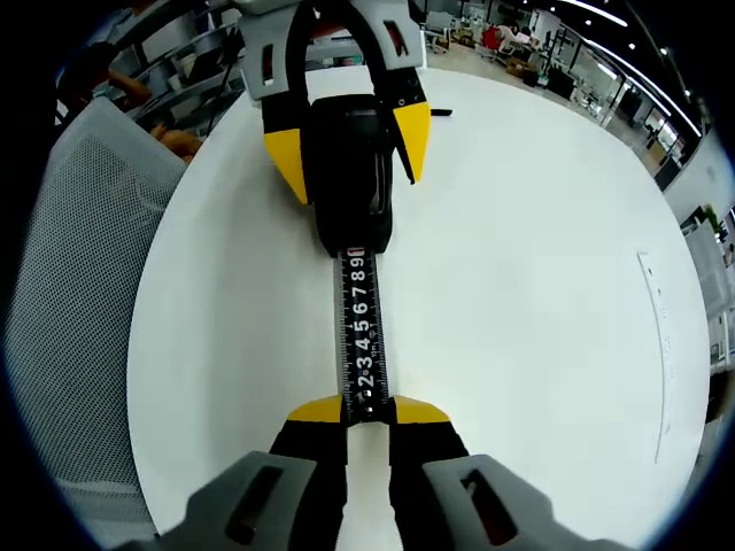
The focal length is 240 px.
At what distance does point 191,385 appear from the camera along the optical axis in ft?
0.402

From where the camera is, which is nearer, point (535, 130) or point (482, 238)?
point (482, 238)

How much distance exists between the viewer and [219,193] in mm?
189

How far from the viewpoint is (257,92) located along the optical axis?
8.8 centimetres

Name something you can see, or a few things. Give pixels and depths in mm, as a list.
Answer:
- case (354, 173): 110 mm

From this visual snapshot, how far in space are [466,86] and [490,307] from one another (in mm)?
402

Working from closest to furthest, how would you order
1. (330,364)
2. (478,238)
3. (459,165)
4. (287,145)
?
(287,145) < (330,364) < (478,238) < (459,165)

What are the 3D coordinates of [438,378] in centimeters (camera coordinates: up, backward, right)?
(-5.4, -12.8, 3.8)

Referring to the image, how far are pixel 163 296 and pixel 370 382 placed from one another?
17.9cm

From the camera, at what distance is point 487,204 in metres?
0.178

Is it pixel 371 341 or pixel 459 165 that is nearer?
pixel 371 341

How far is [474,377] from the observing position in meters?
0.128

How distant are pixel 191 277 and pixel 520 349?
0.246m

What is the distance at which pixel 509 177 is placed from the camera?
195mm

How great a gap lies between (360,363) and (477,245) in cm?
11.5

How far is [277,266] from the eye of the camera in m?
0.157

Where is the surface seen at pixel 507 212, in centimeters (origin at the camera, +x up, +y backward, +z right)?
(6.0, -17.6, 11.5)

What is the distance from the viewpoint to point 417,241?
163 mm
